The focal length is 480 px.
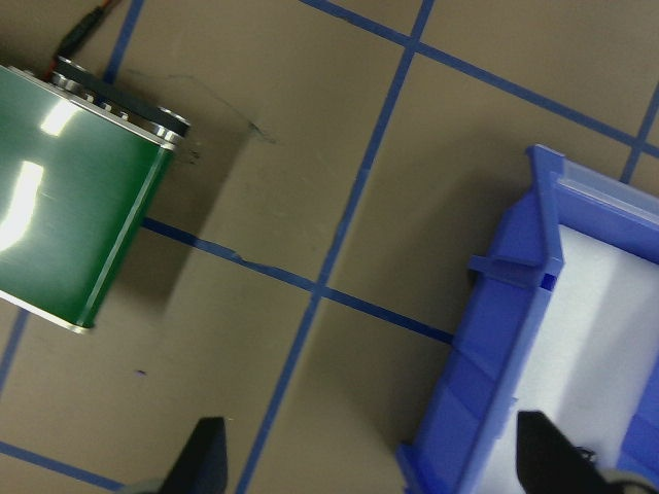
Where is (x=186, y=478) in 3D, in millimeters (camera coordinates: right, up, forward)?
(-35, -55, 111)

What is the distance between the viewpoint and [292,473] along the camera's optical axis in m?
0.451

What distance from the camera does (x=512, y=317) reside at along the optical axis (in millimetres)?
354

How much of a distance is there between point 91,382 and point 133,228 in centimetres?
16.8

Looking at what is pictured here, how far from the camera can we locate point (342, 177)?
43.8 cm

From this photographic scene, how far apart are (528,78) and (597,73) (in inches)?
2.68

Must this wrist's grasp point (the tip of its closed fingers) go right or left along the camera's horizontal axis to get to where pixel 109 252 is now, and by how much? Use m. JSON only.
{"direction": "left", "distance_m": 0.182}

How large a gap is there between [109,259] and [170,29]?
21.2 centimetres

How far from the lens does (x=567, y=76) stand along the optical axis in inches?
17.61

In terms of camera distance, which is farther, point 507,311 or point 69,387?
point 69,387

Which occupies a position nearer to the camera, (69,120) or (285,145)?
(69,120)

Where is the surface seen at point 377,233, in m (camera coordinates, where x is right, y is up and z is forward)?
(0.039, 0.010, 0.443)

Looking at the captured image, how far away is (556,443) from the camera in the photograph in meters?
0.122

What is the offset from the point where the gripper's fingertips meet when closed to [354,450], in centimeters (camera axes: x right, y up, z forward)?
(0.7, -13.7, 29.4)

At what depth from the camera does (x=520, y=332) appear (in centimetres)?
32.6

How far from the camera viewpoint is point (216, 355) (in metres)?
0.439

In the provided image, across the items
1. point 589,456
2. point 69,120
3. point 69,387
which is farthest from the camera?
point 589,456

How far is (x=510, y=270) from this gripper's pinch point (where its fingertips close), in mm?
248

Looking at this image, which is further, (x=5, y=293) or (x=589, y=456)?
(x=589, y=456)

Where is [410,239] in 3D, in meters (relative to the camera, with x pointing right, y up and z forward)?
(0.070, 0.004, 0.446)

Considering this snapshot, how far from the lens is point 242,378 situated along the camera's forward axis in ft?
1.451

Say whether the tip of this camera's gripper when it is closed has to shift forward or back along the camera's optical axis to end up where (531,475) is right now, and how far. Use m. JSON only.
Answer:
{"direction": "back", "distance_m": 0.026}

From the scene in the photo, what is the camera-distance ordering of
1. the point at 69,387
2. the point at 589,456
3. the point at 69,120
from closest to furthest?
the point at 69,120
the point at 69,387
the point at 589,456

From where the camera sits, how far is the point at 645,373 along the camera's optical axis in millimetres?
462

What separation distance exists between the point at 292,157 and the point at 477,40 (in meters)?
0.202

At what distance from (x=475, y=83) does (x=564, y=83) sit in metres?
0.087
